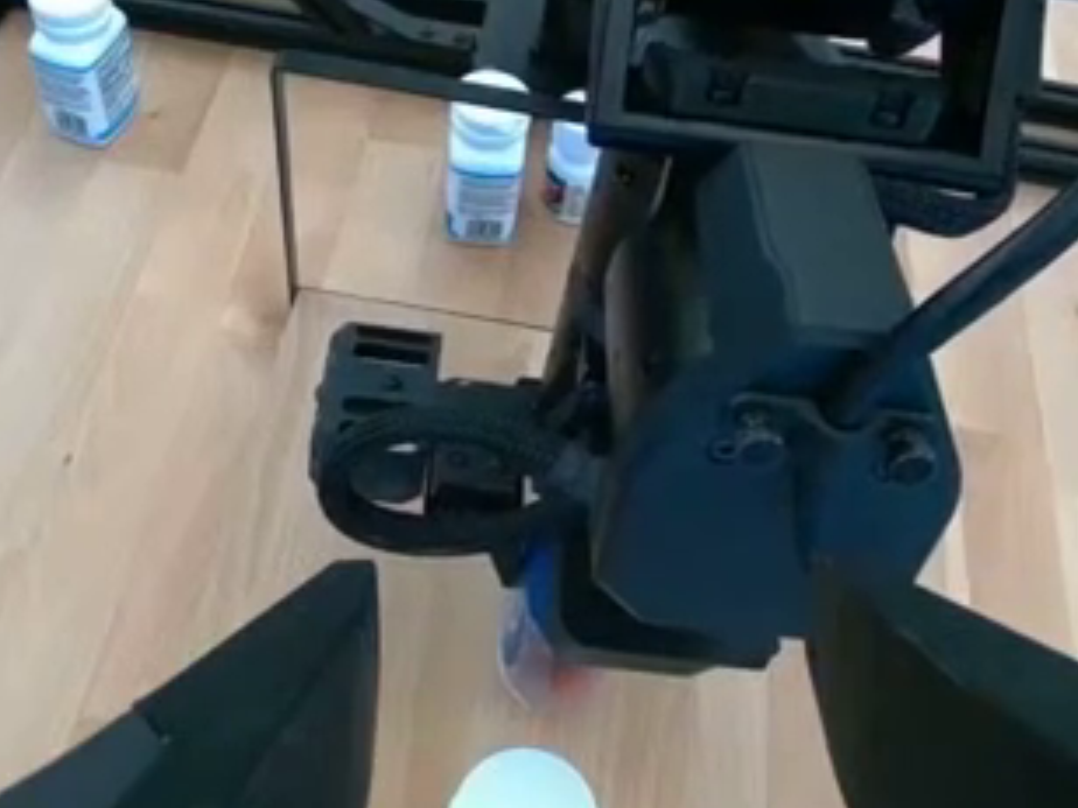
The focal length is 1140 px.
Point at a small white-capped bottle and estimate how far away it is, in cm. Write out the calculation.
Position in the image: (82, 43)
Endpoints: (36, 66), (132, 46)
Size in the image = √((132 - 36)² + (66 - 46)²) = 98 px
Physical size ≈ 5.1 cm
Distance from the camera = focal length × physical size / size in the image = 1140 × 5.1 / 98 = 59.3 cm
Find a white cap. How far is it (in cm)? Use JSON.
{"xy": [523, 806], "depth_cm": 34.9}
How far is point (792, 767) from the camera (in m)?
0.475
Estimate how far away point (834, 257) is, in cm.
19.0
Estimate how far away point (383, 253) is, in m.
0.611
